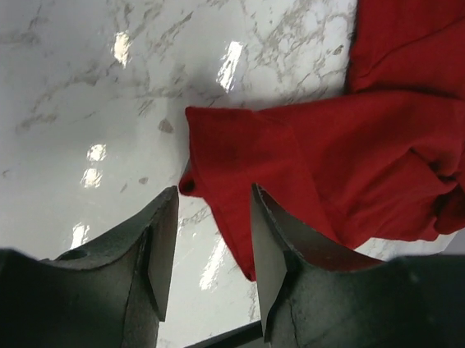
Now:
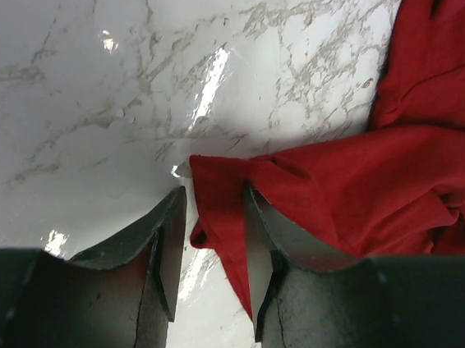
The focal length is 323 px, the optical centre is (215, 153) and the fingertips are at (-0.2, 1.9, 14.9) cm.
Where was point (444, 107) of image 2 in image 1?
[424, 74]
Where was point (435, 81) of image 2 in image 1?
[409, 47]
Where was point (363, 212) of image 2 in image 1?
[344, 173]
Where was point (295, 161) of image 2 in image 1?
[276, 122]
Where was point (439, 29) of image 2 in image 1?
out of view
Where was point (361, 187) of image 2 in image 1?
[340, 148]
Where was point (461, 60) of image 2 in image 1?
[433, 26]
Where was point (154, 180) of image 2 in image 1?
[139, 134]
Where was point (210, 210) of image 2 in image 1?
[201, 161]
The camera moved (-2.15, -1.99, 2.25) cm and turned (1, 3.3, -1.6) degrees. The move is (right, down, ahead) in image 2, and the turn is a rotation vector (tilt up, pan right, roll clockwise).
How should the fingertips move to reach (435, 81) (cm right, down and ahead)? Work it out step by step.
Match in image 1: (409, 47)
Lens distortion: small
Corrected for the turn = (409, 47) rotated by (-1, -3.3, 1.6) degrees = (386, 61)
Disparity in x = 386 - 435 = -49 px
Pixels from centre = 386 - 215 = 171 px
Depth = (focal length * move right - pixels from centre * move ahead) / disparity = (323 * (-2.15) - 171 * 2.25) / (-49) = (-694.45 - 384.75) / (-49) = -1079.2 / (-49) = 22.0 cm
Right of the camera ~ 15.2 cm
Down from the camera ~ -5.0 cm
From the fingertips = (right, down, depth) - fingertips = (15.2, -5.0, 22.0) - (-0.2, 1.9, 14.9) = (15.4, -6.9, 7.1) cm
Would the fingertips close on that exact spot? no
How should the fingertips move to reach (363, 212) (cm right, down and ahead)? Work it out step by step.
Match in image 1: (344, 173)
Lens distortion: small
Corrected for the turn = (344, 173) rotated by (-1, -3.3, 1.6) degrees = (322, 181)
Disparity in x = 322 - 363 = -41 px
Pixels from centre = 322 - 215 = 107 px
Depth = (focal length * move right - pixels from centre * move ahead) / disparity = (323 * (-2.15) - 107 * 2.25) / (-41) = (-694.45 - 240.75) / (-41) = -935.2 / (-41) = 22.8 cm
Right of the camera = (x - centre x) * depth / focal length = (363 - 215) * 22.8 / 323 = 10.4 cm
Down from the camera = (y - centre y) * depth / focal length = (212 - 153) * 22.8 / 323 = 4.2 cm
From the fingertips = (right, down, depth) - fingertips = (10.4, 4.2, 22.8) - (-0.2, 1.9, 14.9) = (10.6, 2.3, 7.9) cm
Would the fingertips close on that exact spot? no
